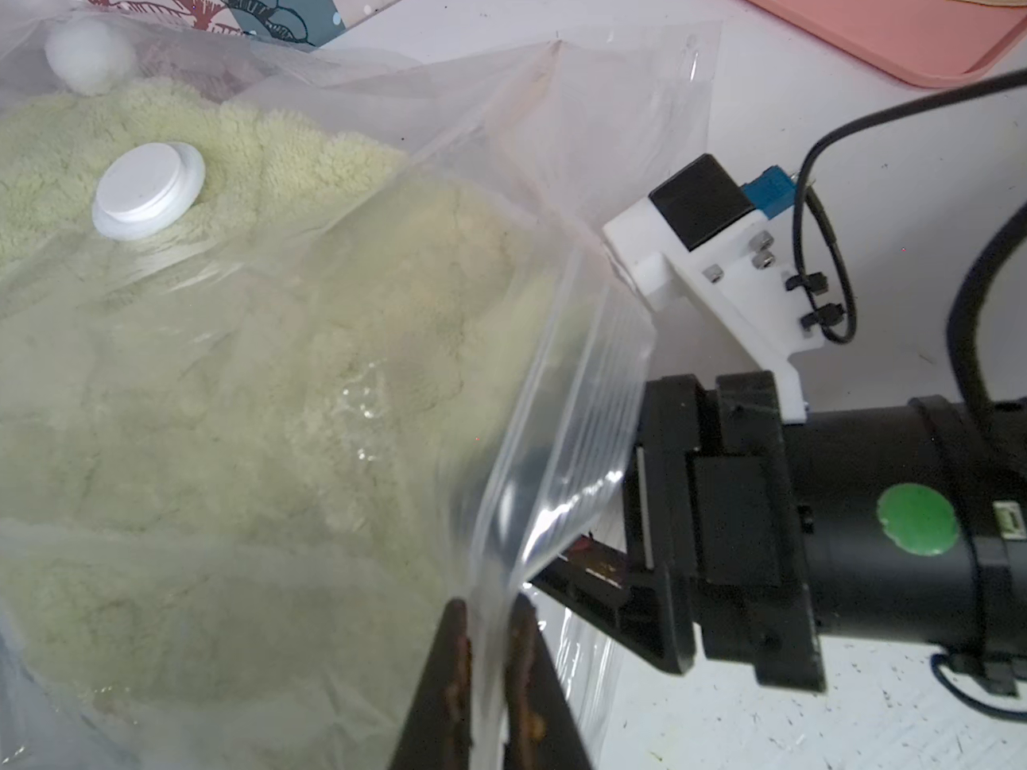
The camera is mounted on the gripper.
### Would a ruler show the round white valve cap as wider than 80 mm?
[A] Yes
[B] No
B

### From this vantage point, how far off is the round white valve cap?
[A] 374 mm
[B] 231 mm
B

